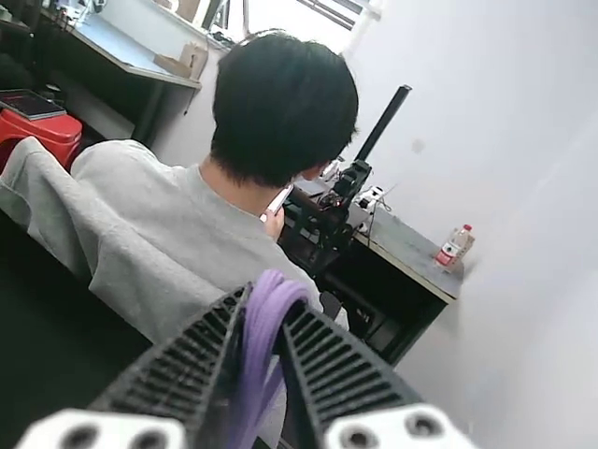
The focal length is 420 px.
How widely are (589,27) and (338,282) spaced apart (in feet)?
5.079

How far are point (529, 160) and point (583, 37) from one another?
0.551m

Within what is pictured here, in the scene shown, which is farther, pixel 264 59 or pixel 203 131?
pixel 203 131

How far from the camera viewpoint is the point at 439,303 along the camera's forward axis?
72.76 inches

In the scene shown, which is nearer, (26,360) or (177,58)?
(26,360)

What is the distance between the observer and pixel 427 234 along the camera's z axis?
2148mm

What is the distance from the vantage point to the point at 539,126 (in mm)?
1907

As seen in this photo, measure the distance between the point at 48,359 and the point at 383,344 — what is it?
170.3 centimetres

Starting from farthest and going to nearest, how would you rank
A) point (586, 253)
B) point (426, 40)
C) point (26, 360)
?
1. point (426, 40)
2. point (586, 253)
3. point (26, 360)

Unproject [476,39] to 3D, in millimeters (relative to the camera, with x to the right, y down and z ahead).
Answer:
(843, -829, 1953)

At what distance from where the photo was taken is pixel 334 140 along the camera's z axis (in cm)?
60.4

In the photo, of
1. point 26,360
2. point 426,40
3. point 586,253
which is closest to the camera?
point 26,360

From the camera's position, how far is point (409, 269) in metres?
1.696

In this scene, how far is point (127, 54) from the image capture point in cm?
221.8

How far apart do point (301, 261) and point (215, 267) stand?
0.817m

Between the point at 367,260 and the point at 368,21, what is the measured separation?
1194mm

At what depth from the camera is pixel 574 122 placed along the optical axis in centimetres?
185.9

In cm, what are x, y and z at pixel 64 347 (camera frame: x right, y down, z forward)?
(-28.0, 15.5, 52.0)

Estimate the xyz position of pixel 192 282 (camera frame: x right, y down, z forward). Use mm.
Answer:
(-132, 82, 558)

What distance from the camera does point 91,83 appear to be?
2.646m

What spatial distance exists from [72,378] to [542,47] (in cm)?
214.3

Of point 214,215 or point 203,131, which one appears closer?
point 214,215

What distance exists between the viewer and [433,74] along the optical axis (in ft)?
6.692
